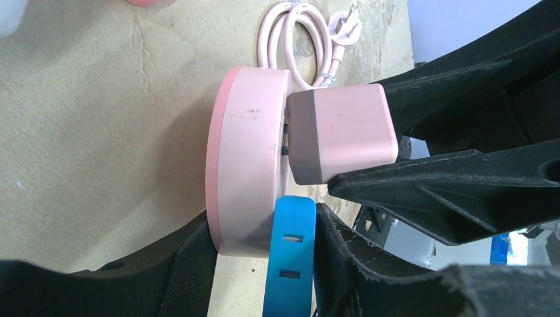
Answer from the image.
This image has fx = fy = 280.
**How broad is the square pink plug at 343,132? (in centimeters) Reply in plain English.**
The square pink plug at 343,132 has a width of 4.4 centimeters.

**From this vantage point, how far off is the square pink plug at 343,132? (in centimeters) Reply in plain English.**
The camera is separated from the square pink plug at 343,132 by 11.8 centimeters.

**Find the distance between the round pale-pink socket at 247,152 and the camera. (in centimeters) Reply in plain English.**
The round pale-pink socket at 247,152 lies at roughly 10.7 centimeters from the camera.

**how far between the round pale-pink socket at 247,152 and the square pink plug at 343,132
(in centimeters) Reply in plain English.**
Taking depth into account, the round pale-pink socket at 247,152 and the square pink plug at 343,132 are 4.1 centimeters apart.

